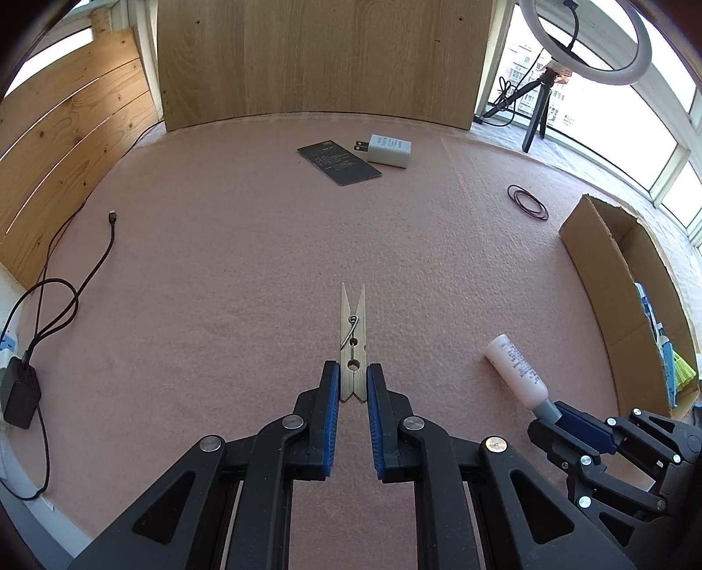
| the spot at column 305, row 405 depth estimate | 9.2 centimeters |
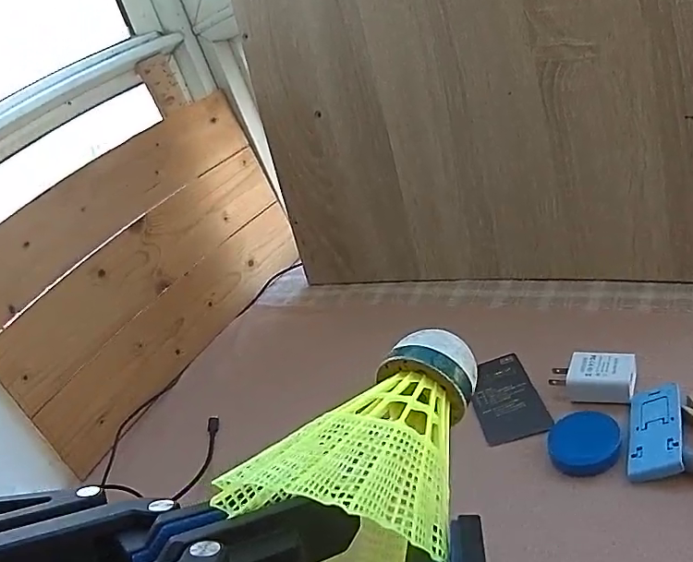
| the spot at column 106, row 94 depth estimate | 66.7 centimeters |
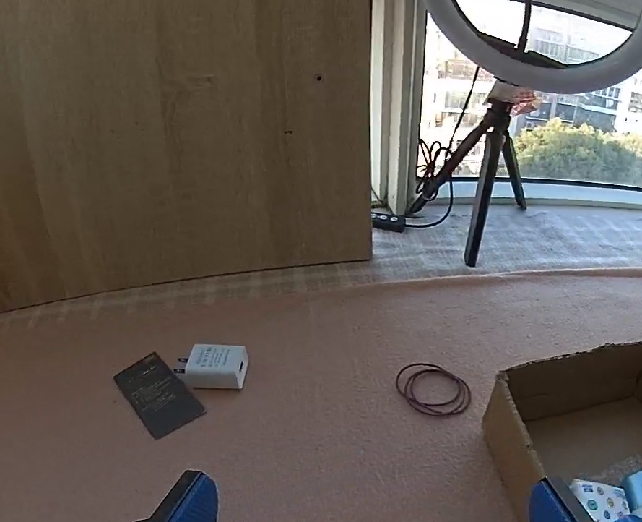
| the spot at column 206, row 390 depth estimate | 36.0 centimeters |
